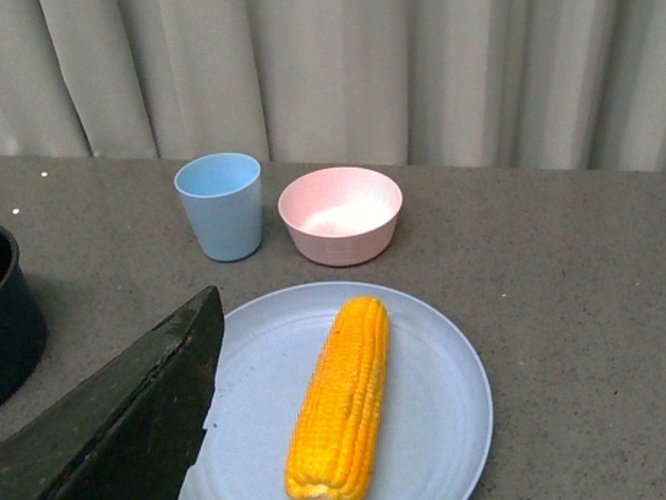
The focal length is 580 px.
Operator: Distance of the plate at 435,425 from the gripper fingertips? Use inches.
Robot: around 12.6 inches
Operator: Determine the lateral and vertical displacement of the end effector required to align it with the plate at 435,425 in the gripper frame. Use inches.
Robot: right: 0.6 inches, down: 10.6 inches
